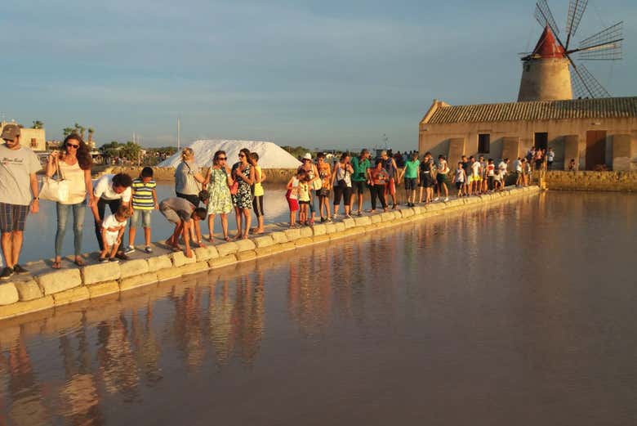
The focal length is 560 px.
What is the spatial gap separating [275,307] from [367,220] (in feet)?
22.7

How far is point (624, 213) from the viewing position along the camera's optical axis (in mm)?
17000

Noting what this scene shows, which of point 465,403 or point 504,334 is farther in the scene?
point 504,334

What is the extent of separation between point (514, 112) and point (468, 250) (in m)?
26.5

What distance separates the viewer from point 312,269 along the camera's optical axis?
823 centimetres

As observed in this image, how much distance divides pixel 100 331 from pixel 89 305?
1.05 metres

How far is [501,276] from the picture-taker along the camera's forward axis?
7652 millimetres

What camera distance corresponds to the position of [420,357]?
448 cm

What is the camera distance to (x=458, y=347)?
15.5 ft

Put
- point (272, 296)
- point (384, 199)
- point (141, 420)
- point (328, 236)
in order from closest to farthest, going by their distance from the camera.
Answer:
point (141, 420) < point (272, 296) < point (328, 236) < point (384, 199)

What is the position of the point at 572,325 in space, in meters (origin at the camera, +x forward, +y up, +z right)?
(5.39, -1.09, 2.46)

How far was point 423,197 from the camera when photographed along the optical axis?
2172 cm

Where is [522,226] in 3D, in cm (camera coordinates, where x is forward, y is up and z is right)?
(1333, -31, 489)

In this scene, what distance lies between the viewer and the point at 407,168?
50.7 ft

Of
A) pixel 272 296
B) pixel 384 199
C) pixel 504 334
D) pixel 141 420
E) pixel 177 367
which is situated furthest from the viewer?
pixel 384 199

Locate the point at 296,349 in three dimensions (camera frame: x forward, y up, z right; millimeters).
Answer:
(4676, -1148, -189)

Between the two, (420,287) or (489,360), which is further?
(420,287)

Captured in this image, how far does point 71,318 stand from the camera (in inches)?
220

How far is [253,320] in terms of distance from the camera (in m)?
5.55

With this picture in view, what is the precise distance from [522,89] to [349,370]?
39.1 m

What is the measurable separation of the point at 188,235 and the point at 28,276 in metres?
2.21

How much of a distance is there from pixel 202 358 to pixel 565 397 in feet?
8.85

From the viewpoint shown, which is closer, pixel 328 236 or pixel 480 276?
pixel 480 276
